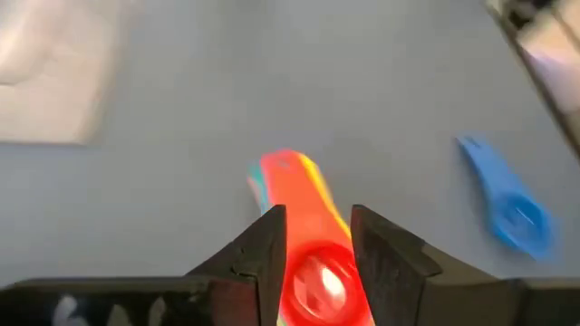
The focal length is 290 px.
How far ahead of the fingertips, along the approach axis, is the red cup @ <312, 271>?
0.052 metres.
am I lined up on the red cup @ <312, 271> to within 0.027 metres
No
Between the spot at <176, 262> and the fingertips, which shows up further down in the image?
The spot at <176, 262>.
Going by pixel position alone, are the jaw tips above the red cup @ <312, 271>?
Yes.
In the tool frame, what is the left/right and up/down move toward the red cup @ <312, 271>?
Right 0.002 metres; down 0.068 metres.
